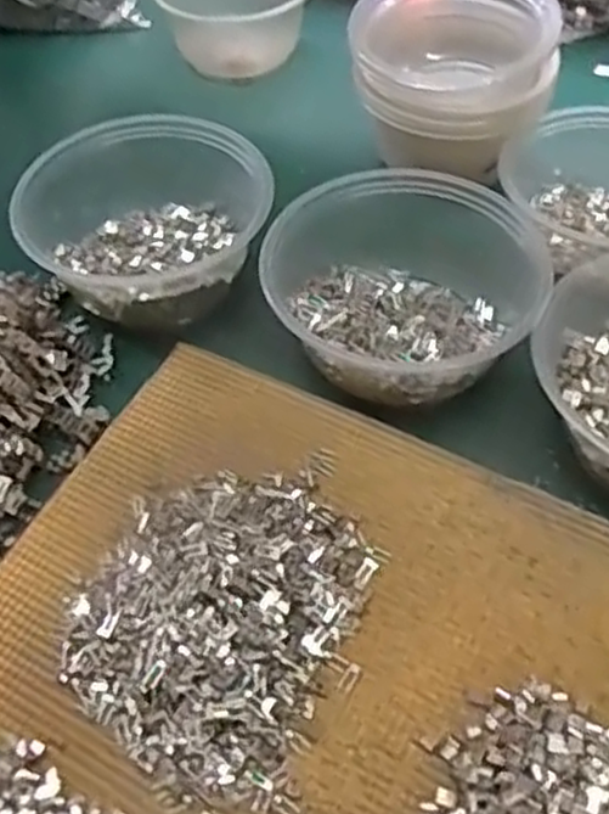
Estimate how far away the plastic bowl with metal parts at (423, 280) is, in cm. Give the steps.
Edge pixels: (260, 287), (553, 287)
Physical span: about 14.8 cm
Span in the image = 553 - 260 = 293 px
Focal length: about 910 px
Depth = focal length * physical span / span in the image = 910 * 14.8 / 293 = 46.0 cm
